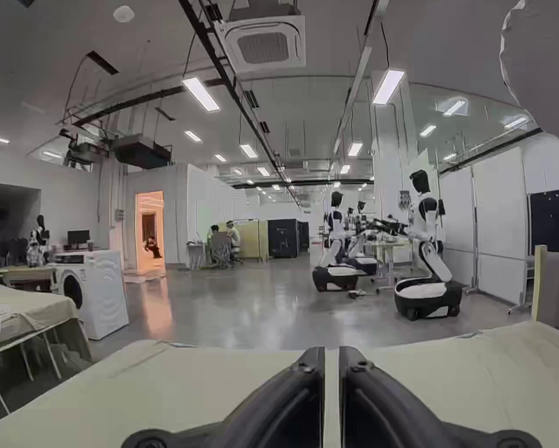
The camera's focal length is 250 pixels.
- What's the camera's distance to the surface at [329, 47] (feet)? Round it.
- 16 feet
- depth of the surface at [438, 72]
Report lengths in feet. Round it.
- 16 feet
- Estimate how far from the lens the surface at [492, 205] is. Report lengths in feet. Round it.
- 7 feet
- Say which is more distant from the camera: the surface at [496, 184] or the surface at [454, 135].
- the surface at [454, 135]
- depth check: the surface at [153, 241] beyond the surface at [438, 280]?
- yes
